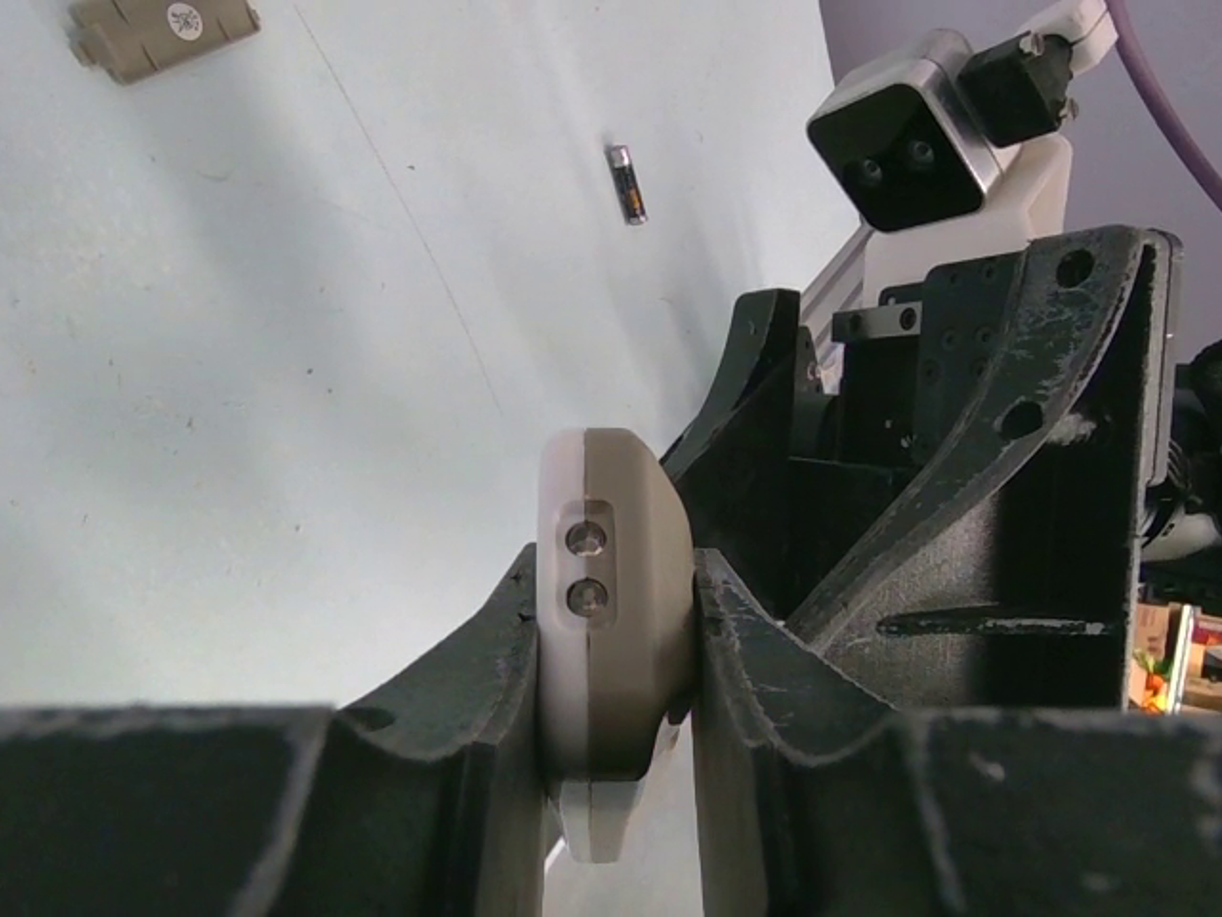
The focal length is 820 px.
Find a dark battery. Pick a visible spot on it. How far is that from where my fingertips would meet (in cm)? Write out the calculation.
Where the fingertips would meet: pixel (631, 565), depth: about 14.9 cm
Dark battery: pixel (631, 199), depth: about 45.3 cm
Ahead = object depth - fingertip depth = 45.3 - 14.9 = 30.4 cm
Right of the fingertips: about -0.3 cm
Down from the fingertips: about -16.2 cm
Distance = sqrt(ahead^2 + right^2 + down^2) = sqrt(30.4^2 + (-0.3)^2 + (-16.2)^2) = 34.4 cm
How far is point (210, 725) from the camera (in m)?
0.035
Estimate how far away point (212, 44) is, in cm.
27.7
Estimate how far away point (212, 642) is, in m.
0.296
